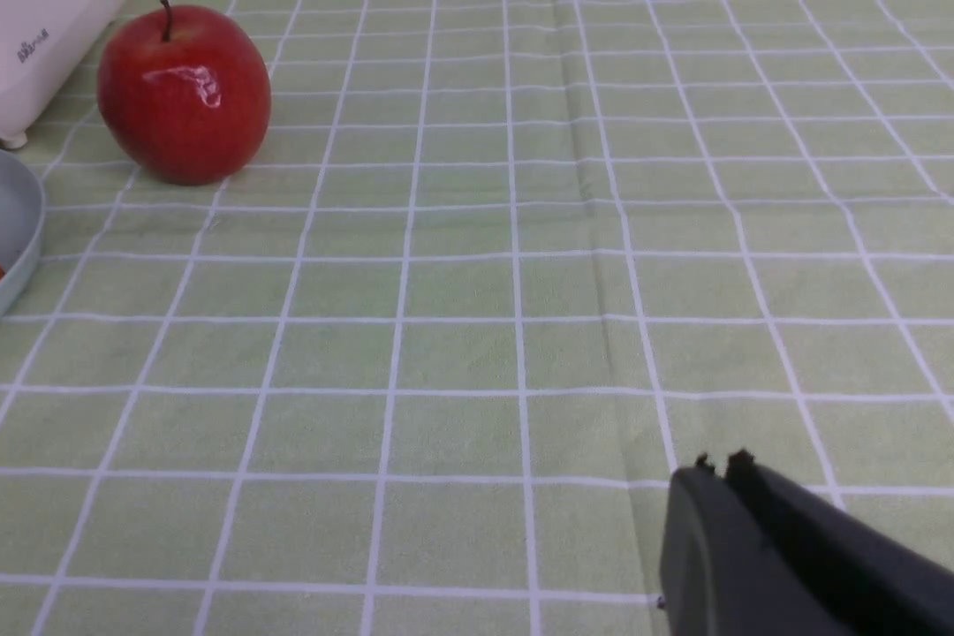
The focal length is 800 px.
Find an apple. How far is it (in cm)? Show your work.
Position in the image: (182, 67)
Opposite edges: (116, 139), (257, 48)
Span in pixels = √((257 − 116)² + (139 − 48)²) = 168 px
Actual span ≈ 7.9 cm
Depth = focal length × actual span / span in pixels = 800 × 7.9 / 168 = 37.6 cm
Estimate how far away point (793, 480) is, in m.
0.259
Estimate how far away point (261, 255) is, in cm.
36.1
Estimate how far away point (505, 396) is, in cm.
29.2
